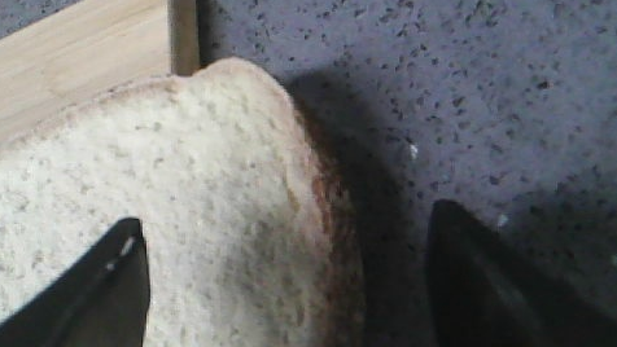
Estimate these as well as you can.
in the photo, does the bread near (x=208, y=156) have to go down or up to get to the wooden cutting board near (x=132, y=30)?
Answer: Up.
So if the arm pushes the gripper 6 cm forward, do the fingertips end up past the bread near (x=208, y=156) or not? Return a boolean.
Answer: True
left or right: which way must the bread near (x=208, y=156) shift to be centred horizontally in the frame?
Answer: Right.
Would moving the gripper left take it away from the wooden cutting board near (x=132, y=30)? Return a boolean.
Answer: False
